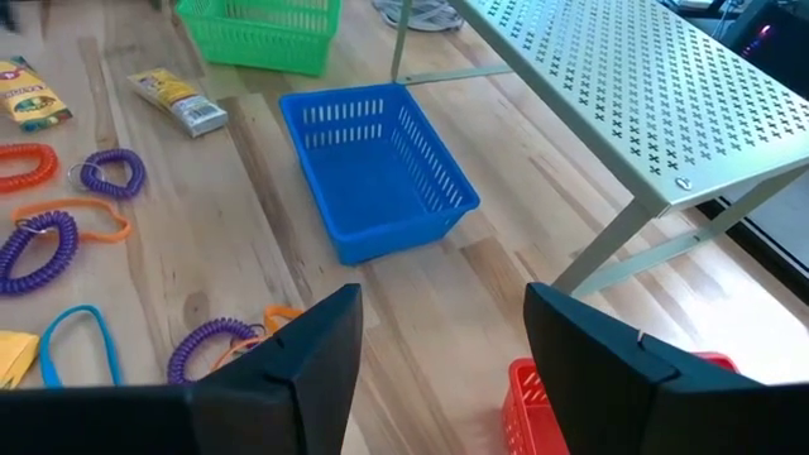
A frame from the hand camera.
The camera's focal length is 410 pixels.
**Question:** Tell me whether the jaws would still fall short of the purple coil at (15, 286) once pushed 60 millimeters along their axis.
**Answer:** yep

**Question:** Is my hand nearer to the blue basket at (395, 194) or to the green basket at (266, 33)?
**Answer:** the blue basket

**Question:** How far ahead of the fingertips is the red basket at (526, 424), measured along the gripper's pointing direction in mm?
**Answer:** 69 millimeters

**Question:** Relative to the gripper's current aim, how far over and up or down is the red basket at (526, 424) in mm?
**Answer:** 49 millimeters to the right and 117 millimeters down

**Question:** Is the target, the purple coil at (15, 286), left or right of where the fingers are?
**Answer:** left

